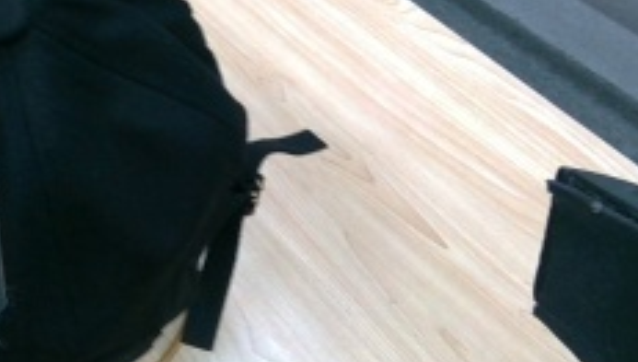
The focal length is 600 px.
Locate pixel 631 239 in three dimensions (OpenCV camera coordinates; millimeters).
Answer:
(38, 7, 83)

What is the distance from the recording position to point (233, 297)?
40.6 cm

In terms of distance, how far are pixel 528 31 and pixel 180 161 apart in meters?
1.479

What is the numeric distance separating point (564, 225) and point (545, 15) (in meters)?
1.628

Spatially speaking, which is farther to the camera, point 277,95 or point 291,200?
point 277,95

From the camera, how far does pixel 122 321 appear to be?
0.682 feet

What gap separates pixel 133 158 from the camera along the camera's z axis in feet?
0.632

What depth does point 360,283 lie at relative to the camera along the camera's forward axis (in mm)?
433

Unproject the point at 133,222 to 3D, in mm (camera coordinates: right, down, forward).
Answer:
(-61, 14, 192)

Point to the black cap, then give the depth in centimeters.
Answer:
[34, 136], 16.3 centimeters

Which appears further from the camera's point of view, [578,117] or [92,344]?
[578,117]

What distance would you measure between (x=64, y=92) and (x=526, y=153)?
0.431 m

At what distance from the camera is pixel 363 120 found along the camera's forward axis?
1.672 ft

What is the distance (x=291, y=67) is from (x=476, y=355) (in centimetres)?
26.7

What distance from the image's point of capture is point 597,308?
0.296 feet

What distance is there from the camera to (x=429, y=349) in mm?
419

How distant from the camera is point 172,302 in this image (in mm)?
236

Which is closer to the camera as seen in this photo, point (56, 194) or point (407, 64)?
point (56, 194)
